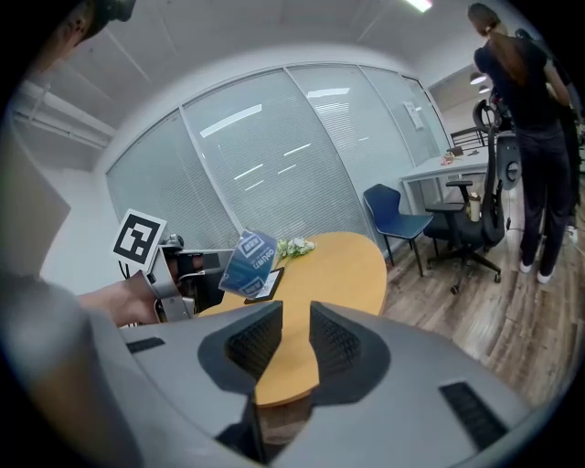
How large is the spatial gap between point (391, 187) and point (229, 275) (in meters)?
1.752

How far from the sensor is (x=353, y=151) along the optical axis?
3.879ft

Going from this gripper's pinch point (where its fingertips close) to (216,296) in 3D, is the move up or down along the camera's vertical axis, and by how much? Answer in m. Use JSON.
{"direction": "down", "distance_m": 0.041}

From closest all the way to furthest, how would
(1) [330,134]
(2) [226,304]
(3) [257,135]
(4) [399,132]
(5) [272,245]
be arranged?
(5) [272,245] < (2) [226,304] < (3) [257,135] < (1) [330,134] < (4) [399,132]

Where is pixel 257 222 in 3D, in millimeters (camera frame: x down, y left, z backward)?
(-101, 313, -1112)

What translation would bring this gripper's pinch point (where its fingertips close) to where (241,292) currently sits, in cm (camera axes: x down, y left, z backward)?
(1.2, 5.2, -3.4)

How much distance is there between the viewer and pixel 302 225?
1.191 metres

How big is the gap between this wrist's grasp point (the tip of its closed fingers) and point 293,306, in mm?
368

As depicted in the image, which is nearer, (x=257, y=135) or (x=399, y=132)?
(x=257, y=135)

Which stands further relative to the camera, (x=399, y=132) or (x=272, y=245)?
(x=399, y=132)

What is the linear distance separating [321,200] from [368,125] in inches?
42.17

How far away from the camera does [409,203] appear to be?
138.3cm

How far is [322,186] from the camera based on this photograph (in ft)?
3.865

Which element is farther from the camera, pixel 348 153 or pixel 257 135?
pixel 348 153

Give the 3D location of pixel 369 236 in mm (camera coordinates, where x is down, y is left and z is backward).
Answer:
(15, -788, -1354)

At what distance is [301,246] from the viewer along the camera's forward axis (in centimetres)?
77.0

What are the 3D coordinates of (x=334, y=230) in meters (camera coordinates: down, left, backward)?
(-0.038, -0.364, -1.260)

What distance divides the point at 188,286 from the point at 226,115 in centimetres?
142.8

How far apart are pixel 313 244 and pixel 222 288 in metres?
0.668

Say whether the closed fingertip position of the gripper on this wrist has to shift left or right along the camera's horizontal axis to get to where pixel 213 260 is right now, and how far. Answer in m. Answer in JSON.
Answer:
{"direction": "left", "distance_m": 0.096}

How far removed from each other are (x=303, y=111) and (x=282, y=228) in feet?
3.669

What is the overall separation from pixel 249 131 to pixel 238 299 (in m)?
1.269

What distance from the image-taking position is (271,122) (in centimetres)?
100.4

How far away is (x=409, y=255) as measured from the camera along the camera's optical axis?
4.115 ft

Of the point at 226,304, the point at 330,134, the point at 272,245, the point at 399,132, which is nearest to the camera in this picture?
the point at 272,245

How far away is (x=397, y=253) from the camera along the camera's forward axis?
140.2 cm

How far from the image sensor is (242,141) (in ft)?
3.237
